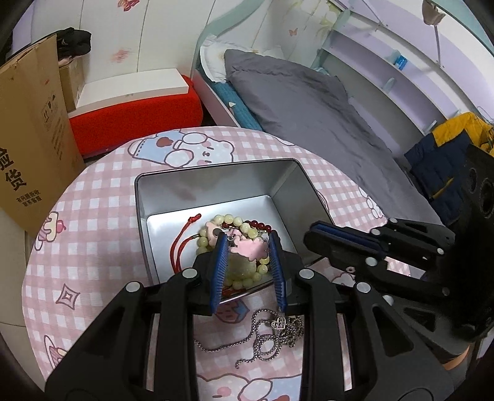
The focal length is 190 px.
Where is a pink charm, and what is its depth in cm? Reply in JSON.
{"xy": [249, 248], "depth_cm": 11.8}
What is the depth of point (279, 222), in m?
0.21
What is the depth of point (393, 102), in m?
0.99
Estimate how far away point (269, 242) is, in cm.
11.9
